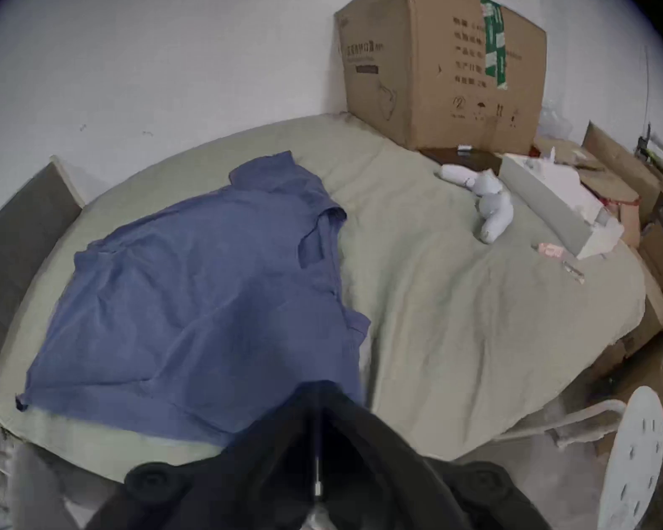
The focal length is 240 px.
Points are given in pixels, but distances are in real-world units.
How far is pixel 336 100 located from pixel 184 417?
1.198 m

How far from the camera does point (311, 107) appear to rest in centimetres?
93.9

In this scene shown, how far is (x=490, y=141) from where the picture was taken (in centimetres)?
57.1

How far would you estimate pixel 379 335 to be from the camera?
22.9 cm

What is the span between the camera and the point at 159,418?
6.57 inches

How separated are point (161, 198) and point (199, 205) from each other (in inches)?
9.52

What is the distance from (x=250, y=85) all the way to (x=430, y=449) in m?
1.208

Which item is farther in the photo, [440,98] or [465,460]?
[440,98]

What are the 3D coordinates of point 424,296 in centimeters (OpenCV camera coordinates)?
(10.7, 3.5, 25.9)

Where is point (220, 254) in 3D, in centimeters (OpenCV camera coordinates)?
(-16.4, -1.8, 33.1)

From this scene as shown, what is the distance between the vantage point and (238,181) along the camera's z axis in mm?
474

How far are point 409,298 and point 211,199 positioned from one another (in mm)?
418

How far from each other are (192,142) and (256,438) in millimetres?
1213

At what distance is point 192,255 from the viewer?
337 mm

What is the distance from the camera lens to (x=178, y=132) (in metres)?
0.839

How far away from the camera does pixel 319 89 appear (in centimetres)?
88.7

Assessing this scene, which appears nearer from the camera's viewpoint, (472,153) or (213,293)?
(213,293)

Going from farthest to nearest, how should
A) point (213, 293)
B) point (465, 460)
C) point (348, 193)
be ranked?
point (348, 193), point (213, 293), point (465, 460)

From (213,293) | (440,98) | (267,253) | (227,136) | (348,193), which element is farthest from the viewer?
(227,136)

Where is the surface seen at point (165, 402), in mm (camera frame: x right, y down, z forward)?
(-171, 140, 179)

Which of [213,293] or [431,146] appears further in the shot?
[431,146]

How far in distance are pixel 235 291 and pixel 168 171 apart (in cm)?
77.2

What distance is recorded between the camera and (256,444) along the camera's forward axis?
0.057m
